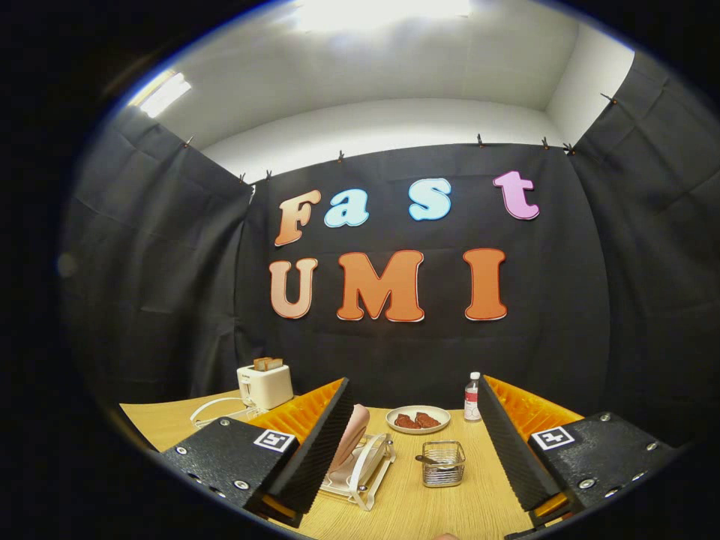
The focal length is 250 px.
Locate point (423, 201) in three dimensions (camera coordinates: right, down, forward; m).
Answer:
(0.263, -0.345, 1.003)

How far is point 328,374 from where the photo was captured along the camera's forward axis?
0.921 m

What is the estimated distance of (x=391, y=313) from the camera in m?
0.894

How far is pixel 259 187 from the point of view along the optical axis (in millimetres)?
1462

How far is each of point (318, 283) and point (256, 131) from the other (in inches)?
88.31

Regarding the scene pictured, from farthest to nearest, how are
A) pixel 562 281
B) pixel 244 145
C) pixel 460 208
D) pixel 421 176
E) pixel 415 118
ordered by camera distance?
pixel 244 145
pixel 415 118
pixel 421 176
pixel 460 208
pixel 562 281

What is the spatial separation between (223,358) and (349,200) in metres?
1.087

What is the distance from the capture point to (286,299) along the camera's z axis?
1116 mm

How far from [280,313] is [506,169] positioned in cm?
130.9

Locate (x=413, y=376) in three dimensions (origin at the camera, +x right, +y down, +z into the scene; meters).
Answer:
(0.177, 0.438, 0.792)

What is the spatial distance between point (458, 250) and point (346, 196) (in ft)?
2.099

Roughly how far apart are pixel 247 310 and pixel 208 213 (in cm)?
65.1

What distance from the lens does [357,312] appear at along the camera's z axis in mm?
951

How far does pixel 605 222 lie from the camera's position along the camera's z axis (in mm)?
597

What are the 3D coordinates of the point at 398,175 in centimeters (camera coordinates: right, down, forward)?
(16.7, -53.3, 110.9)

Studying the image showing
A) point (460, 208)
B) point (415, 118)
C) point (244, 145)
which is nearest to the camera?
point (460, 208)

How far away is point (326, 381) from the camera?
915 millimetres

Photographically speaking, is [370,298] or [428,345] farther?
[370,298]

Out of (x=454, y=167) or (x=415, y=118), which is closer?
(x=454, y=167)

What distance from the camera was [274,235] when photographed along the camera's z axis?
1281 mm

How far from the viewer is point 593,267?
620mm

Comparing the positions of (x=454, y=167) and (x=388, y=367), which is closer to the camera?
(x=388, y=367)

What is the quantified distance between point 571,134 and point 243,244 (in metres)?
2.369
